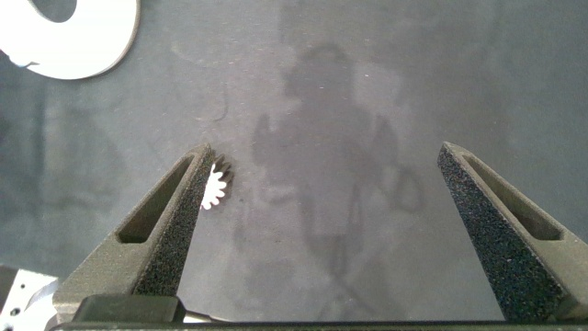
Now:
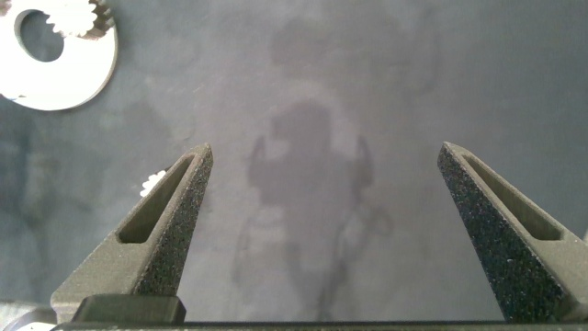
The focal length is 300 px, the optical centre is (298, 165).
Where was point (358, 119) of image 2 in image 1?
[420, 105]
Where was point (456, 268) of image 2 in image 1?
hidden
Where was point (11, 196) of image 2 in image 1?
[29, 171]
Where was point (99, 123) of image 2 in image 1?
[120, 96]
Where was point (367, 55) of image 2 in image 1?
[440, 27]
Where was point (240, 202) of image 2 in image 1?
[275, 192]
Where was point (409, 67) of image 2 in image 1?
[490, 44]
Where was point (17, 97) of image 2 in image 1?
[29, 65]
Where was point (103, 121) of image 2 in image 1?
[124, 94]
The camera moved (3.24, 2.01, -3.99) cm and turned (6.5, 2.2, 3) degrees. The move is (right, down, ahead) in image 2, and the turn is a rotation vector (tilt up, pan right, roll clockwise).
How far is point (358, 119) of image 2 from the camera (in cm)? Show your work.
Match in image 1: (420, 105)
Lens distortion: small
Without the rotation = (420, 105) rotated by (-6.5, -2.2, -3) degrees = (403, 135)
Parallax in x = 403 − 358 = 45 px
Pixels from centre = 403 − 298 = 105 px
Depth = (focal length × move right − pixels from centre × move ahead) ÷ parallax = (300 × 3.24 − 105 × (-3.99)) ÷ 45 = (972 − (-418.95)) ÷ 45 = 1390.95 ÷ 45 = 30.9 cm
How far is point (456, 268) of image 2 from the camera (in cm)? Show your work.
Match in image 1: hidden, so can't triangulate
Depth ≈ 34.3 cm
